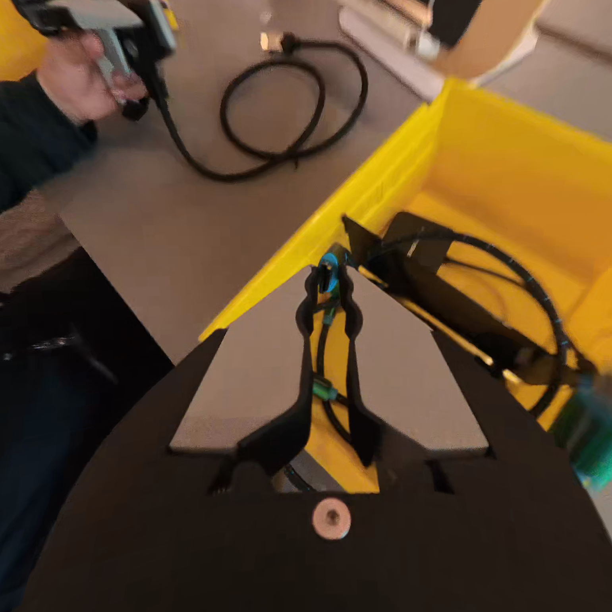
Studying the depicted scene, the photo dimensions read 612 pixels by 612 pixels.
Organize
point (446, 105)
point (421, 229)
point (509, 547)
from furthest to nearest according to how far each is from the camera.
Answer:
point (421, 229) → point (446, 105) → point (509, 547)

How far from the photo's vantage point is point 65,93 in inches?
14.98

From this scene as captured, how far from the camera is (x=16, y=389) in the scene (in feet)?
1.290

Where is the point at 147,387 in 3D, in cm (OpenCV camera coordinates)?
(-23.7, 12.2, 51.2)

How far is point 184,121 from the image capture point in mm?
429

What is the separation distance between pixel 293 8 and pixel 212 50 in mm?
136

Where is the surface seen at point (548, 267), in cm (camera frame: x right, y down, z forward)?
(22.9, -3.7, 28.2)

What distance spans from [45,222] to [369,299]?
1824 millimetres

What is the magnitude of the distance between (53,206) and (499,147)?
1.651ft

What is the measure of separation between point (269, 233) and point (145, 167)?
0.196 meters

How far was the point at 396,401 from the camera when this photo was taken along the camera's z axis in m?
0.073

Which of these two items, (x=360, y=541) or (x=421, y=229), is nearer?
(x=360, y=541)

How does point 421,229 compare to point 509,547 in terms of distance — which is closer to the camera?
point 509,547

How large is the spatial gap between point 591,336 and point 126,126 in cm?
56.7

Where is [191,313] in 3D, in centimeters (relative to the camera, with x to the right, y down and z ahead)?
(-11.5, 0.7, 34.0)

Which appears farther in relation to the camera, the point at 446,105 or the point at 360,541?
the point at 446,105

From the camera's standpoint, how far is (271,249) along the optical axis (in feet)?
1.134

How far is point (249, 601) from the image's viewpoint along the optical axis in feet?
0.142

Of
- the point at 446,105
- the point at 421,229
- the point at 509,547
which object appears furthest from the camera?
the point at 421,229

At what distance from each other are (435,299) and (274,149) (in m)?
0.271

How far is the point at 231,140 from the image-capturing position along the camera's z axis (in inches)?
15.75

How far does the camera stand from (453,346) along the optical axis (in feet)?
0.284

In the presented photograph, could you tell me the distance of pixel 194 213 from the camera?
1.245 ft
